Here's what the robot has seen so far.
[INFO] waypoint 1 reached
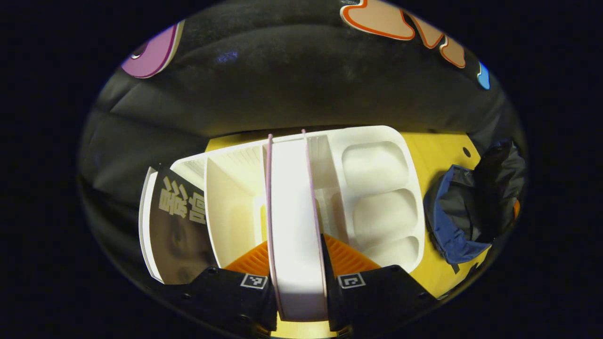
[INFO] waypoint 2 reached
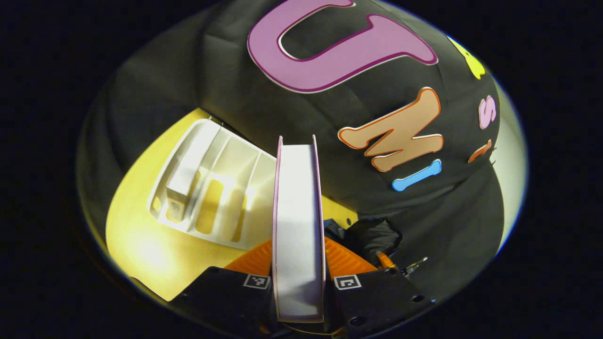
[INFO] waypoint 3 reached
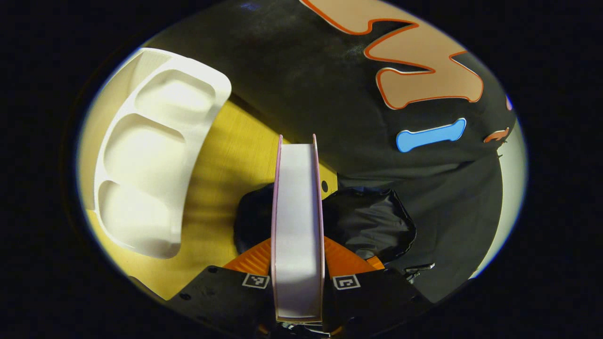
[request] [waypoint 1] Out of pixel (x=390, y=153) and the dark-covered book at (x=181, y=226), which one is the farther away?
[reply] Pixel (x=390, y=153).
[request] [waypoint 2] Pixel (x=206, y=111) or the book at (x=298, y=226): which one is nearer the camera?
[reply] The book at (x=298, y=226).
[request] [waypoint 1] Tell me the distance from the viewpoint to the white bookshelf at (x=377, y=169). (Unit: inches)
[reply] About 6.6 inches.
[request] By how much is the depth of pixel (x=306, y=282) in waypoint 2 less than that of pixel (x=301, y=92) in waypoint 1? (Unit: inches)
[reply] 5.6 inches.
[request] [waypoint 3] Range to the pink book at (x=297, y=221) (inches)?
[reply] About 4.1 inches.
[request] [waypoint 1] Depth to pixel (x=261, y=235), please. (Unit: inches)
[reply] About 10.7 inches.
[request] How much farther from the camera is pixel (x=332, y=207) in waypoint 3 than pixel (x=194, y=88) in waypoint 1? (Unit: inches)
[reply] 7.1 inches.
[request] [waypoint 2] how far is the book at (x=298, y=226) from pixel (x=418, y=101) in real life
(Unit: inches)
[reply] About 14.4 inches.
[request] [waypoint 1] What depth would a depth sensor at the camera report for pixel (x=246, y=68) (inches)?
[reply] About 6.0 inches.
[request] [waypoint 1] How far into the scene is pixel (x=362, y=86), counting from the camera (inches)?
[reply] About 8.0 inches.
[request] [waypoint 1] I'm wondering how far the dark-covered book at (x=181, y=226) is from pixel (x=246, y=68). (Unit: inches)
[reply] About 9.4 inches.
